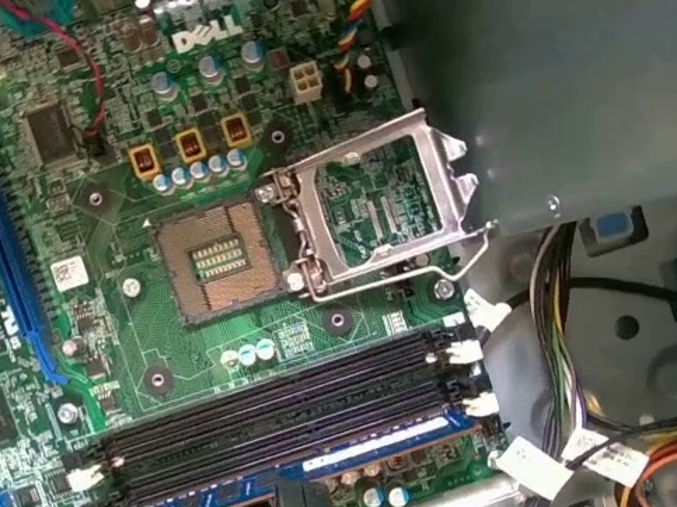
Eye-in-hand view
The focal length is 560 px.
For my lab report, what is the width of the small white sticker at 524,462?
13 mm.
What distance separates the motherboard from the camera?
219 mm.
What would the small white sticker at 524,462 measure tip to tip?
24 mm.
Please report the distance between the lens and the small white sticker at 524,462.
192 mm.
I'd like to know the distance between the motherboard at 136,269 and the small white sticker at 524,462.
160 mm.
